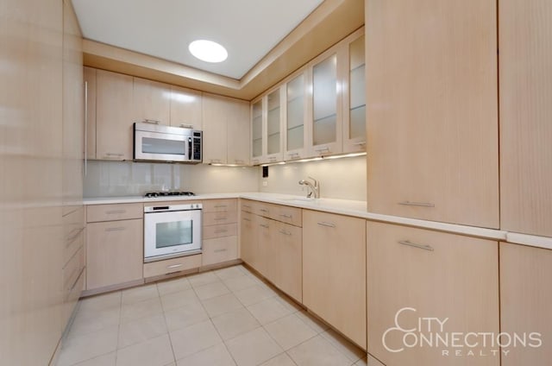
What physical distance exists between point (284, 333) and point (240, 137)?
260 centimetres

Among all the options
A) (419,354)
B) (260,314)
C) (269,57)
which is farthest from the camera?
(269,57)

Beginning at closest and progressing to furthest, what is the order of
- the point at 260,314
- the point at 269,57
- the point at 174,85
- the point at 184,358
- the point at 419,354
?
1. the point at 419,354
2. the point at 184,358
3. the point at 260,314
4. the point at 269,57
5. the point at 174,85

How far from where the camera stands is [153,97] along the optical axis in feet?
8.98

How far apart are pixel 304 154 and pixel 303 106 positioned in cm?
53

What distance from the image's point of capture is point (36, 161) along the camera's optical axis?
1.05 meters

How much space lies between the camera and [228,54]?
2.39 metres

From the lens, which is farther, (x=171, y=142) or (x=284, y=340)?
(x=171, y=142)

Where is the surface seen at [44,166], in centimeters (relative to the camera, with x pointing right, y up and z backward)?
(-119, 9, -114)

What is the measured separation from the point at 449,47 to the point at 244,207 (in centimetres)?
238

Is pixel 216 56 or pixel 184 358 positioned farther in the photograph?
pixel 216 56

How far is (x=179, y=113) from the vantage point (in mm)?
2906

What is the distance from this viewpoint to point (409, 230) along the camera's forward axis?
1.16 m

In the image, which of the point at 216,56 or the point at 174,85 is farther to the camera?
the point at 174,85

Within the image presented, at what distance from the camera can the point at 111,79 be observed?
2.52 m

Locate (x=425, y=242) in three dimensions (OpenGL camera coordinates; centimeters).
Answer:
(73, -29, -109)

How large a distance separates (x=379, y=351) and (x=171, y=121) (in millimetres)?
3053

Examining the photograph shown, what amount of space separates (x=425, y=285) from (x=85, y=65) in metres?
3.56

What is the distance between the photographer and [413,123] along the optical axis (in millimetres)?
1156

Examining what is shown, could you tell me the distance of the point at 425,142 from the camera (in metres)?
1.11

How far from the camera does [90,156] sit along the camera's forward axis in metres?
2.42

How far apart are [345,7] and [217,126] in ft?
7.05

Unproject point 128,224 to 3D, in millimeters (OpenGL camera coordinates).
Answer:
(-1532, -427, -2309)
